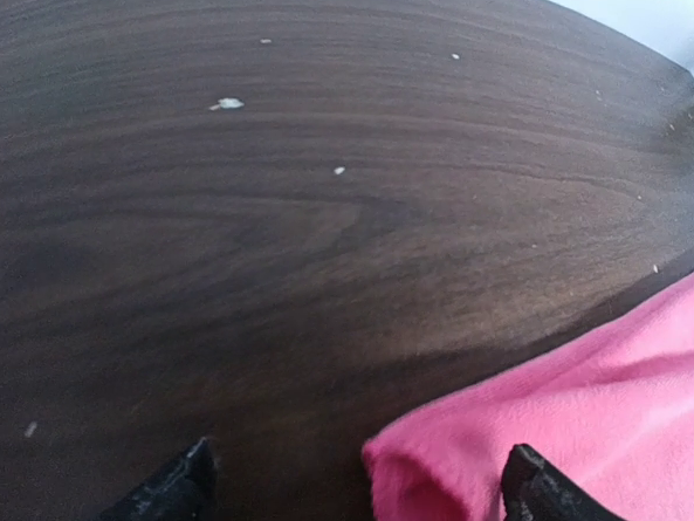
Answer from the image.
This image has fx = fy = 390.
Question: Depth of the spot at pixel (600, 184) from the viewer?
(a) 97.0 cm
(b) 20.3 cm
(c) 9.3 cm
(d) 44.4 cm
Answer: b

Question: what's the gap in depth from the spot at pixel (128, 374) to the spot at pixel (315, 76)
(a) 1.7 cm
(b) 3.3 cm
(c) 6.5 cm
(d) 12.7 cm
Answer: c

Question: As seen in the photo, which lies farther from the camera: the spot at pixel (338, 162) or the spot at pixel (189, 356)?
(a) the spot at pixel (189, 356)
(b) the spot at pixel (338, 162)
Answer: b

